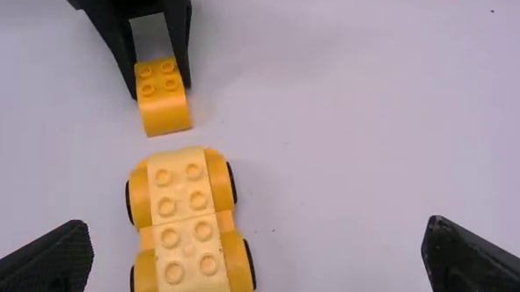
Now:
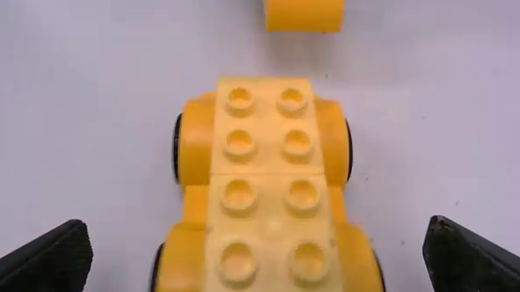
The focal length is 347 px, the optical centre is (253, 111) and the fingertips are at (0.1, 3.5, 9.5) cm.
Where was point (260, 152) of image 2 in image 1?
[177, 209]
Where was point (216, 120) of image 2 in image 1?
[149, 192]
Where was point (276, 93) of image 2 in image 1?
[183, 168]
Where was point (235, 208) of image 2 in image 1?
[167, 244]
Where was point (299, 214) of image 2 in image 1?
[202, 239]
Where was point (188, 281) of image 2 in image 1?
[151, 284]
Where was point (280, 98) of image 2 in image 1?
[185, 172]
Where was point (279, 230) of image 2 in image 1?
[192, 250]
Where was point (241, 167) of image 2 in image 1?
[168, 220]
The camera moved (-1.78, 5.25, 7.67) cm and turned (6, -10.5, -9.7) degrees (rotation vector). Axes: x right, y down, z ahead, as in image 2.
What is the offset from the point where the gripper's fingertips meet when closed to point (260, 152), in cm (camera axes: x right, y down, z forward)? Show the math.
In image 1: (177, 209)
Lens distortion: small
Without the rotation = (177, 209) rotated by (-6, 10.5, 9.7) degrees = (222, 237)
Parallax in y = 237 - 152 = 85 px
Pixels from centre = 237 - 111 = 126 px
Depth = (focal length * move down - pixels from centre * move ahead) / parallax = (347 * 5.25 - 126 * 7.67) / 85 = (1821.75 - 966.42) / 85 = 855.33 / 85 = 10.1 cm
Right of the camera = (x - centre x) * depth / focal length = (260 - 253) * 10.1 / 347 = 0.2 cm
Down from the camera = (y - centre y) * depth / focal length = (152 - 111) * 10.1 / 347 = 1.2 cm
From the fingertips = (right, down, depth) - fingertips = (0.2, 1.2, 10.1) - (0.1, 3.5, 9.5) = (0.1, -2.3, 0.6) cm
Between the fingers? no
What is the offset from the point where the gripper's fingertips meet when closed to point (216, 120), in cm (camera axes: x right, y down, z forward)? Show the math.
In image 1: (149, 192)
Lens distortion: small
Without the rotation = (149, 192) rotated by (-6, 10.5, 9.7) degrees = (198, 214)
Parallax in y = 214 - 120 = 94 px
Pixels from centre = 214 - 111 = 103 px
Depth = (focal length * move down - pixels from centre * move ahead) / parallax = (347 * 5.25 - 103 * 7.67) / 94 = (1821.75 - 790.01) / 94 = 1031.74 / 94 = 11.0 cm
Right of the camera = (x - centre x) * depth / focal length = (216 - 253) * 11.0 / 347 = -1.2 cm
Down from the camera = (y - centre y) * depth / focal length = (120 - 111) * 11.0 / 347 = 0.3 cm
From the fingertips = (right, down, depth) - fingertips = (-1.2, 0.3, 11.0) - (0.1, 3.5, 9.5) = (-1.3, -3.2, 1.5) cm
Between the fingers? no
